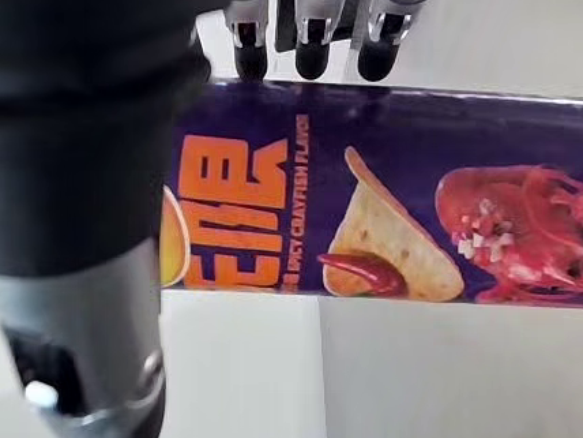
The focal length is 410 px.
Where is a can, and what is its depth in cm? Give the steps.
Pixel: (338, 190)
Opposite edges: (425, 300), (436, 92)
Size in pixels = √((436 - 425)² + (300 - 92)²) = 208 px
Actual size ≈ 6.8 cm
Depth = focal length × actual size / size in pixels = 410 × 6.8 / 208 = 13.4 cm
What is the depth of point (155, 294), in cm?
7.6
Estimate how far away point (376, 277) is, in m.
0.131
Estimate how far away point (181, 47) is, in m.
0.056
